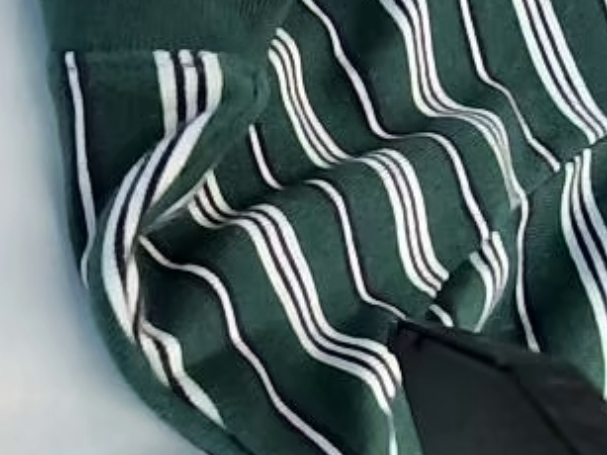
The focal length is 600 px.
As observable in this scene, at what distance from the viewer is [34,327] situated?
4.11 inches

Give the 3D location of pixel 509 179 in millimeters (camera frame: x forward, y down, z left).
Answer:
(175, -13, -54)

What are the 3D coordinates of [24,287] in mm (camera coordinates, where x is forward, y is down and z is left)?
(106, 11, 52)

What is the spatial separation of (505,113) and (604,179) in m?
0.035

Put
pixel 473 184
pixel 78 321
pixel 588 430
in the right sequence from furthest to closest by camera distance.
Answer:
pixel 473 184, pixel 78 321, pixel 588 430

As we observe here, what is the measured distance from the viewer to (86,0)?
117 millimetres

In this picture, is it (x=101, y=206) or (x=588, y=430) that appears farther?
(x=101, y=206)

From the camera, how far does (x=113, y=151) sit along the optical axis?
115mm

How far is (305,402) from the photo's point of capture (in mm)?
119

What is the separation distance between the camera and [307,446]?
11.6 cm

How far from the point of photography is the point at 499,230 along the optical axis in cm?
16.7

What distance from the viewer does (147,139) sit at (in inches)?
4.57

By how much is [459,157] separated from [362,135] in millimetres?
25

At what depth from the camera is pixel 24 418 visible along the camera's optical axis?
98mm

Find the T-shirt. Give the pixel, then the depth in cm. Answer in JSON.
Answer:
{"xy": [224, 165], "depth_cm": 13.4}

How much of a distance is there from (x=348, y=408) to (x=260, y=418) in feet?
0.060

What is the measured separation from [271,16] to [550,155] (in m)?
0.098

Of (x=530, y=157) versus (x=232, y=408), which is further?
(x=530, y=157)
